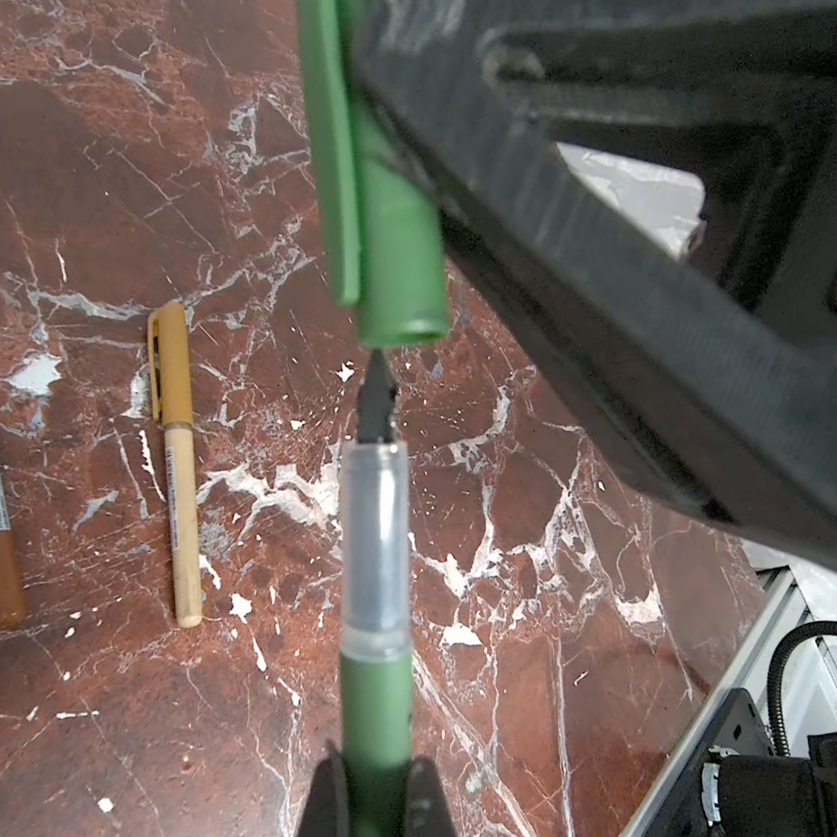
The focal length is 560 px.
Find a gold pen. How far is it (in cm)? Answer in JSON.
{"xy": [165, 325], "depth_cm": 26.0}
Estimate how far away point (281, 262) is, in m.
0.326
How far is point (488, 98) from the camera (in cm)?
6.5
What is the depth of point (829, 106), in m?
0.072
